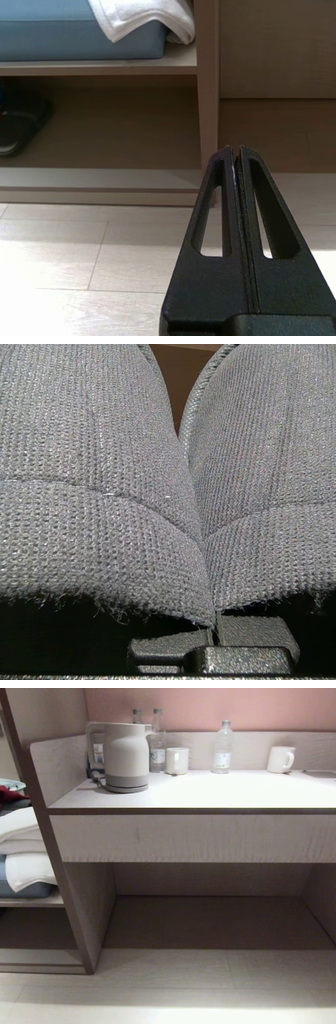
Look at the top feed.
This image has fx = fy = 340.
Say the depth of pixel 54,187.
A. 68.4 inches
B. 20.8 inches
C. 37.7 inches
C
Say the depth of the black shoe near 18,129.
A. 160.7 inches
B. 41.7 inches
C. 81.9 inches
B
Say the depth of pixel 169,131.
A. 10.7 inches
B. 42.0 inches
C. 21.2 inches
B
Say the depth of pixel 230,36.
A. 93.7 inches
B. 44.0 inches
B
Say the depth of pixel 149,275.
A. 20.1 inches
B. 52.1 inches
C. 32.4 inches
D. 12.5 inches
C
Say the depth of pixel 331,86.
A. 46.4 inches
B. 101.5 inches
A
